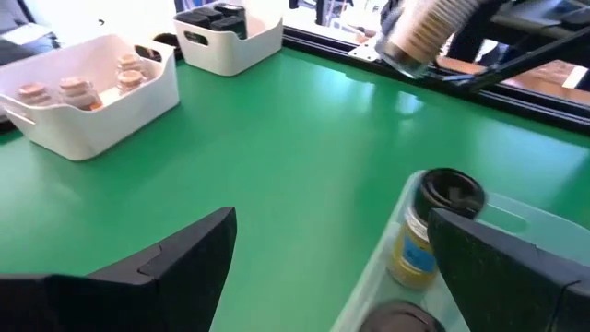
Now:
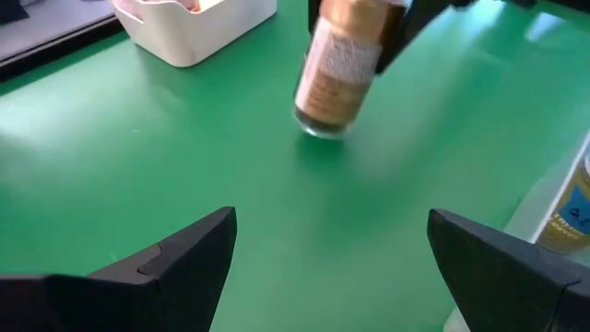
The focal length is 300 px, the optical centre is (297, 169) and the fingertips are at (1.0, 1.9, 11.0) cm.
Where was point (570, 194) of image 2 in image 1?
[403, 240]
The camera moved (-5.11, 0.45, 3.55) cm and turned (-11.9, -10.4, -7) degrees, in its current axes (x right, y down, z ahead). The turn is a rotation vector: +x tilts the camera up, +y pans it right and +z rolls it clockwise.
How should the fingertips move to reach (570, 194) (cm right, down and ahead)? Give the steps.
Same point in image 1: (403, 240)
Lens distortion: small
Without the rotation = (403, 240) rotated by (11.9, 10.4, 7) degrees = (458, 196)
Disparity in x = 458 - 570 = -112 px
Pixels from centre = 458 - 297 = 161 px
Depth = (focal length · move right - pixels from centre · move ahead) / disparity = (300 · (-5.11) - 161 · 3.55) / (-112) = (-1533 - 571.55) / (-112) = -2104.55 / (-112) = 18.8 cm
Right of the camera ≈ 17.3 cm
Down from the camera ≈ 1.6 cm
Offset = (right, down, depth) - fingertips = (17.3, 1.6, 18.8) - (1.0, 1.9, 11.0) = (16.3, -0.3, 7.8) cm
If I closed now, would that point be between the fingertips? no
